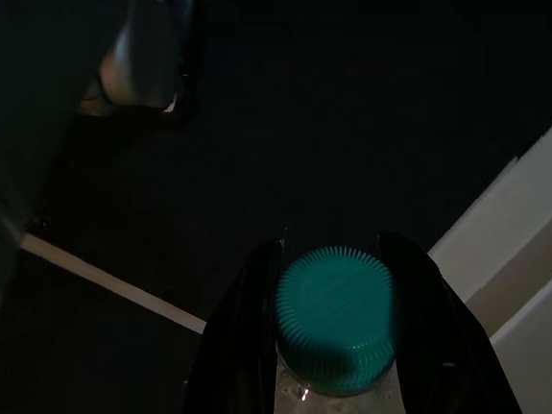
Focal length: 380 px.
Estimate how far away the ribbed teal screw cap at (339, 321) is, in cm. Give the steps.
Physical size ≈ 2.5 cm
Endpoints: (277, 321), (396, 321)
Apparent size = 396 − 277 = 119 px
Depth = focal length × physical size / apparent size = 380 × 2.5 / 119 = 8.0 cm
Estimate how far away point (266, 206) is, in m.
0.593
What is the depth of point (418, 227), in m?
0.620
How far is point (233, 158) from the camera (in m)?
0.566
